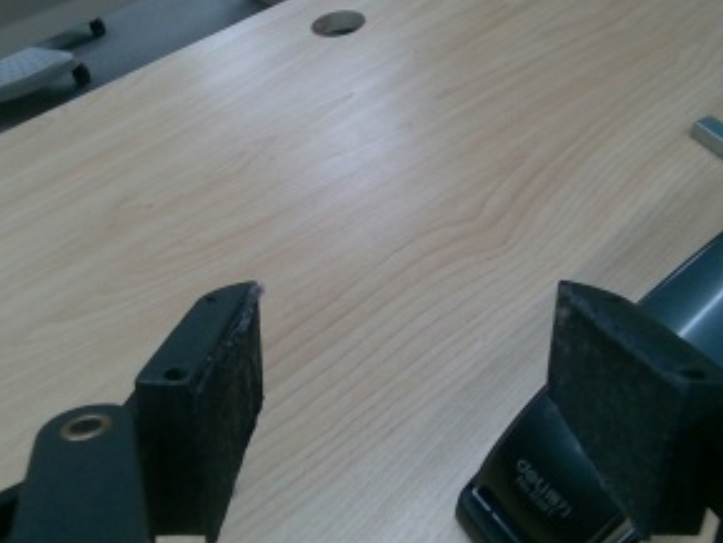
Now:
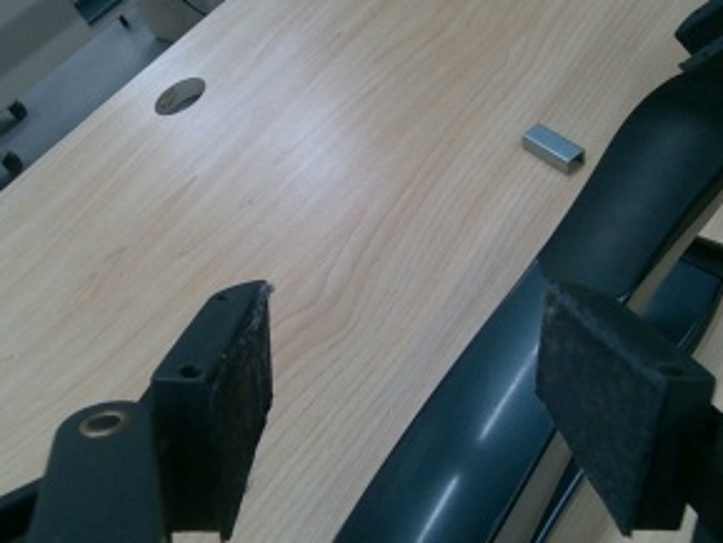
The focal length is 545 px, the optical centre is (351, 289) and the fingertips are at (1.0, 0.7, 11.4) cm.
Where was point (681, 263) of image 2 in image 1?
out of view
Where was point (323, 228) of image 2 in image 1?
[485, 161]
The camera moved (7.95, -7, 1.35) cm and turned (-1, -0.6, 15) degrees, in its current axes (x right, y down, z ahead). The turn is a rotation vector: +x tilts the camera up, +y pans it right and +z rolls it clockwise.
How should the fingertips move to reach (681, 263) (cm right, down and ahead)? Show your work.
Same point in image 1: out of view, so can't triangulate
Estimated depth ≈ 22.9 cm
Right of the camera = (x − centre x) × depth / focal length = (681 − 351) × 22.9 / 545 = 13.9 cm
Down from the camera = (y − centre y) × depth / focal length = (263 − 289) × 22.9 / 545 = -1.1 cm
Offset = (right, down, depth) − fingertips = (13.9, -1.1, 22.9) − (1.0, 0.7, 11.4) = (12.9, -1.8, 11.5) cm
Between the fingers? no
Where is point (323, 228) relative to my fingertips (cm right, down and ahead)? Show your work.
Same point in image 1: (485, 161)
Lens distortion: small
Corrected for the turn = (485, 161) rotated by (1, 0.6, -15) degrees = (452, 119)
Disparity in x = 452 − 323 = 129 px
Pixels from centre = 452 − 351 = 101 px
Depth = (focal length × move right − pixels from centre × move ahead) / disparity = (545 × 7.95 − 101 × 1.35) / 129 = (4332.75 − 136.35) / 129 = 4196.4 / 129 = 32.5 cm
Right of the camera = (x − centre x) × depth / focal length = (323 − 351) × 32.5 / 545 = -1.7 cm
Down from the camera = (y − centre y) × depth / focal length = (228 − 289) × 32.5 / 545 = -3.6 cm
Offset = (right, down, depth) − fingertips = (-1.7, -3.6, 32.5) − (1.0, 0.7, 11.4) = (-2.7, -4.3, 21.1) cm
Between the fingers? no
